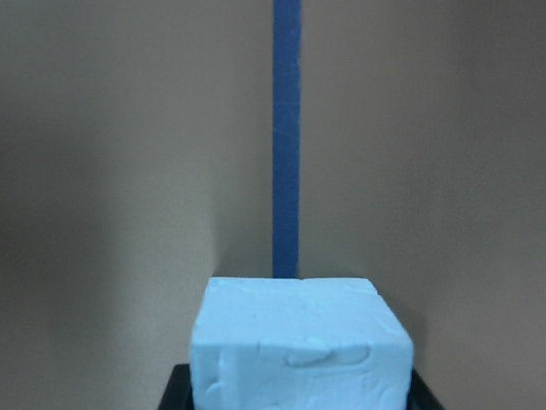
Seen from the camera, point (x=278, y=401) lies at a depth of 0.122m.
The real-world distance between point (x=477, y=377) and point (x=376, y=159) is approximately 0.095m.
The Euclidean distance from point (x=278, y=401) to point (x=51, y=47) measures 0.137m.
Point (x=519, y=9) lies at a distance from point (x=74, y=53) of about 0.152m.
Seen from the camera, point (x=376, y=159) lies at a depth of 0.169m.
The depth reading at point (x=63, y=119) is 0.165m.
